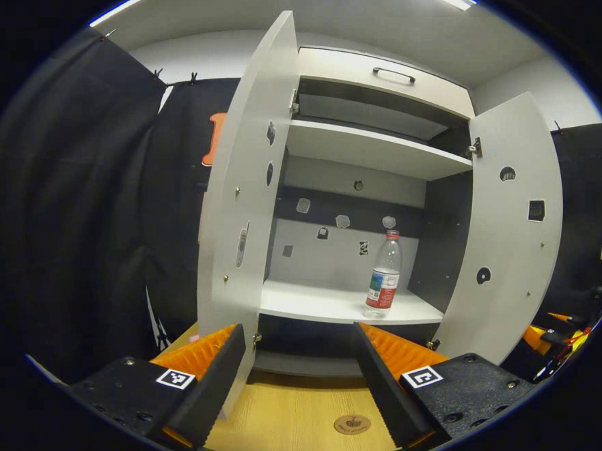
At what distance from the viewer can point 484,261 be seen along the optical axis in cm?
33.5

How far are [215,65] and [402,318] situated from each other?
1.497m

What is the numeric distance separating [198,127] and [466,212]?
106.8 cm

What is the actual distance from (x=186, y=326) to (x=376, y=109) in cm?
126.9

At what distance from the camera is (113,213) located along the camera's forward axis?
2.032 ft

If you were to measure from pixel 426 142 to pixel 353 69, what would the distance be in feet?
1.399

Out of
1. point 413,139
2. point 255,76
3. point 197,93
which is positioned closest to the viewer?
point 255,76

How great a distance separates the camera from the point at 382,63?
384 mm

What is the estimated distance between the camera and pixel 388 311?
436 millimetres

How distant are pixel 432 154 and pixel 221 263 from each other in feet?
1.680

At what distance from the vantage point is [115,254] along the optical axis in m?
0.628

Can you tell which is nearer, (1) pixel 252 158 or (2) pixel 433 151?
(1) pixel 252 158

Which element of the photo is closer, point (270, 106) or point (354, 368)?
point (270, 106)

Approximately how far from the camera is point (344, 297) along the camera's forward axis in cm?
56.6

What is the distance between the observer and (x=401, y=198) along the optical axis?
69.1cm

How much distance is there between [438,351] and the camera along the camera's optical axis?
1.260 feet

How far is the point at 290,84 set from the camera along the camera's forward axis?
33.1 centimetres

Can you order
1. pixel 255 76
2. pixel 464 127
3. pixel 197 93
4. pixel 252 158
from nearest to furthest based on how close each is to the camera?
1. pixel 255 76
2. pixel 252 158
3. pixel 464 127
4. pixel 197 93

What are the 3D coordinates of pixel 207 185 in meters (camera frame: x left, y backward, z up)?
(0.385, -0.827, 0.187)

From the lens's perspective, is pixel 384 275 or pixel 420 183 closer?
pixel 384 275

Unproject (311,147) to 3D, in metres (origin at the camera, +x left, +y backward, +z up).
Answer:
(-0.029, -0.568, 0.246)

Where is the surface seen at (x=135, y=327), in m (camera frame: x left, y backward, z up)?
(0.754, -0.680, -0.535)

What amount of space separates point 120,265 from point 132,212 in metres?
0.255
